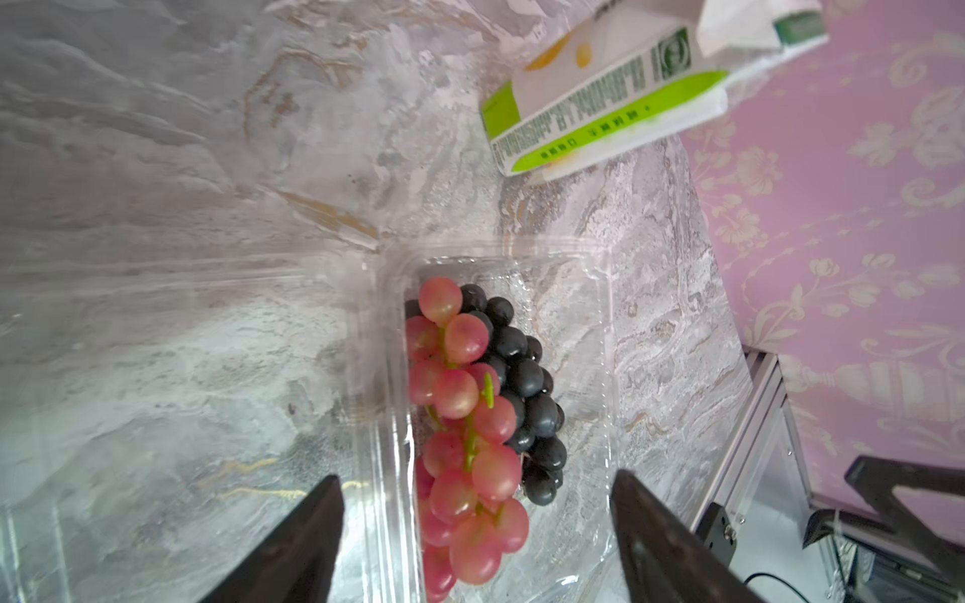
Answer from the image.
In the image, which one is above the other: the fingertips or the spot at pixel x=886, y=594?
the fingertips

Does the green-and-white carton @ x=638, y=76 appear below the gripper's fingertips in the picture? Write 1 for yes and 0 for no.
0

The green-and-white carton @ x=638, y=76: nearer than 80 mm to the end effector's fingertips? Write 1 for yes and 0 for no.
0

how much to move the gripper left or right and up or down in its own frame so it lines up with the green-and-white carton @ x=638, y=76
right by 61 mm, up by 100 mm

